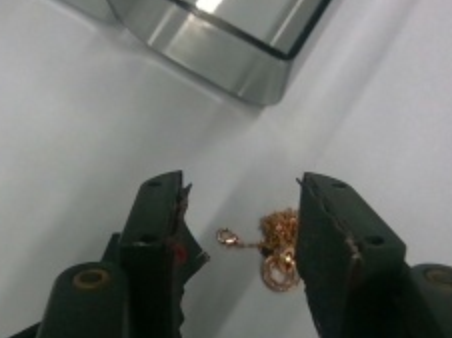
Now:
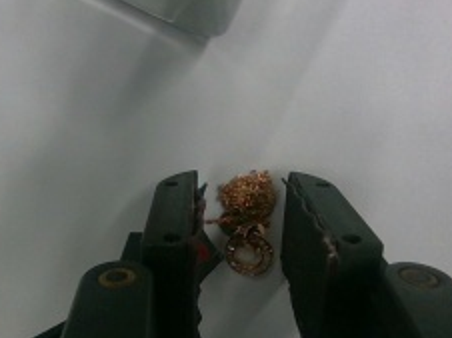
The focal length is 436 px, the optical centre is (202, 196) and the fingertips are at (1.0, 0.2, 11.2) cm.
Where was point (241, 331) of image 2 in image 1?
out of view
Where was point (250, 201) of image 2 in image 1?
[286, 229]
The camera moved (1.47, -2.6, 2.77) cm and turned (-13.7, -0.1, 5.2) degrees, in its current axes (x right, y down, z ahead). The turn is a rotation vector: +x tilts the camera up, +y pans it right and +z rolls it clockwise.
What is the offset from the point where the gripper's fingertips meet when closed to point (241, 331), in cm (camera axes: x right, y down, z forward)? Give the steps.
In image 1: out of view, so can't triangulate
Estimated depth ≈ 11.7 cm
Right of the camera = (x − centre x) × depth / focal length = (241 − 202) × 11.7 / 436 = 1.0 cm
Down from the camera = (y − centre y) × depth / focal length = (331 − 196) × 11.7 / 436 = 3.6 cm
Offset = (right, down, depth) − fingertips = (1.0, 3.6, 11.7) − (1.0, 0.2, 11.2) = (0.0, 3.4, 0.5) cm
Is that point where the fingertips would close? no
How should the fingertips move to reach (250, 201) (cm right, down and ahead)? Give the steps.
In image 1: (286, 229)
Lens distortion: small
With the camera's turn undone = (286, 229) rotated by (13.7, 0.1, -5.2) degrees = (286, 116)
Disparity in y = 116 − 201 = -85 px
Pixels from centre = 116 − 196 = -80 px
Depth = (focal length × move down − pixels from centre × move ahead) / disparity = (436 × (-2.6) − (-80) × 2.77) / (-85) = (-1133.6 − (-221.6)) / (-85) = -912 / (-85) = 10.7 cm
Right of the camera = (x − centre x) × depth / focal length = (250 − 202) × 10.7 / 436 = 1.2 cm
Down from the camera = (y − centre y) × depth / focal length = (201 − 196) × 10.7 / 436 = 0.1 cm
Offset = (right, down, depth) − fingertips = (1.2, 0.1, 10.7) − (1.0, 0.2, 11.2) = (0.2, -0.1, -0.5) cm
Is that point where the fingertips would close? yes
